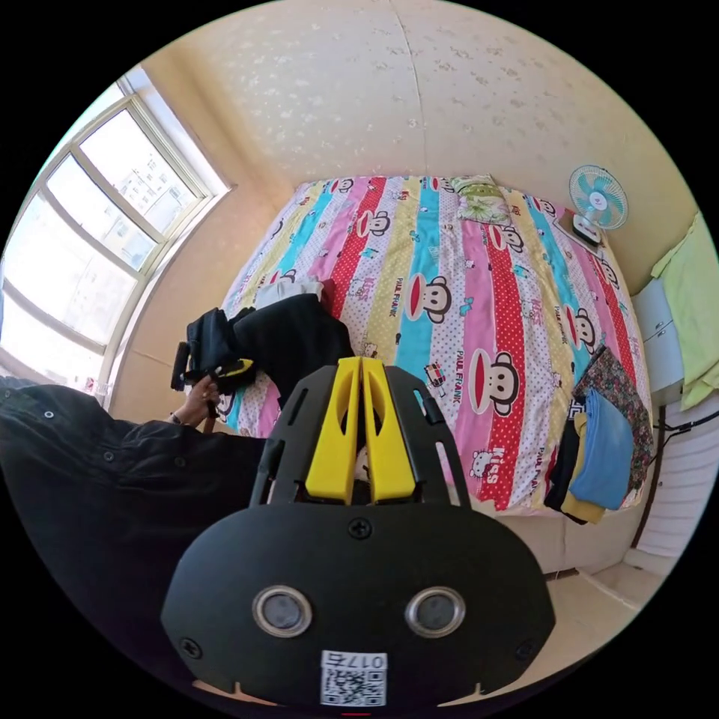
### Which of the bed at [463, 315] and the point at [201, 295] is at the front, depth-wise? Not visible? Then just say missing.
The bed at [463, 315].

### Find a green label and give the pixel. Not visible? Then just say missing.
missing

